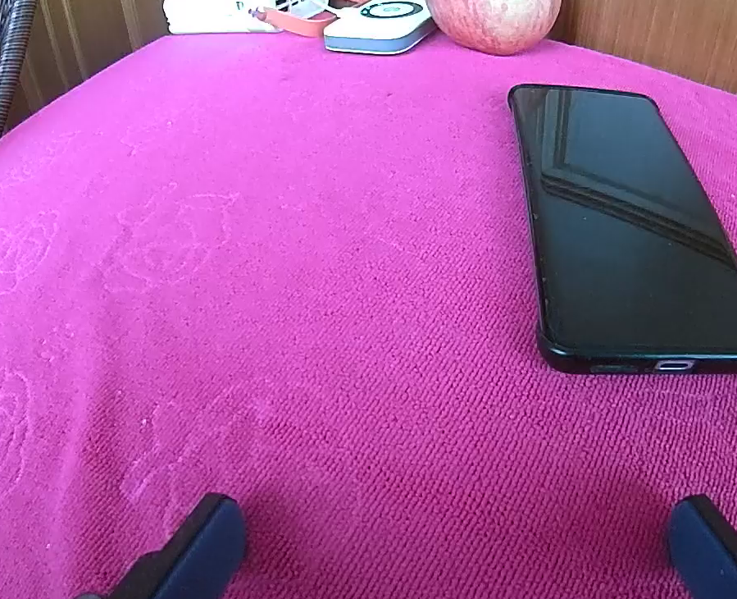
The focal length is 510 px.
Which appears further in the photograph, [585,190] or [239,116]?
[239,116]

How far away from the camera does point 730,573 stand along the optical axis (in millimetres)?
63

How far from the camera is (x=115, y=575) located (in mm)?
109

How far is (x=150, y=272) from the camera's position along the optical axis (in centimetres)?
18.3

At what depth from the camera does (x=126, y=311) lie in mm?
171

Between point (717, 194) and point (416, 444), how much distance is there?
166 millimetres

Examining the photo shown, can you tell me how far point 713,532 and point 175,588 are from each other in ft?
0.342

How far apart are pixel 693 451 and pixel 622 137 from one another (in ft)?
0.458

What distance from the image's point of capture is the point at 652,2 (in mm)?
237

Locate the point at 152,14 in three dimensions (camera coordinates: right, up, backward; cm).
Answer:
(-25.1, 31.5, -45.9)

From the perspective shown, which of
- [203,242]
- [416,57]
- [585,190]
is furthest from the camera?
[416,57]

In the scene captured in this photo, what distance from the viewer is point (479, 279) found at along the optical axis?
0.160 m

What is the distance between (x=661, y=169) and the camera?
0.569 feet

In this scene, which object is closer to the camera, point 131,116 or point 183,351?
point 183,351

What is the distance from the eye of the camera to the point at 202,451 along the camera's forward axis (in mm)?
131

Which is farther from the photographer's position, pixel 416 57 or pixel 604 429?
pixel 416 57

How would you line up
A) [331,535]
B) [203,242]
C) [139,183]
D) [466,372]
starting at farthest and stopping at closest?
[139,183], [203,242], [466,372], [331,535]

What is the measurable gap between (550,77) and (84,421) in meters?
0.272

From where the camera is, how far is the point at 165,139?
25.5cm

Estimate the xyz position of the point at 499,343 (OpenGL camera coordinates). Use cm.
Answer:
(3.8, -1.3, -14.3)

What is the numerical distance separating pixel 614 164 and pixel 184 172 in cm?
19.1

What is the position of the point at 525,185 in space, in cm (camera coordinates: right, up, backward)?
(5.6, 4.3, -17.7)

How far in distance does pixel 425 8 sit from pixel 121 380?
0.953 ft
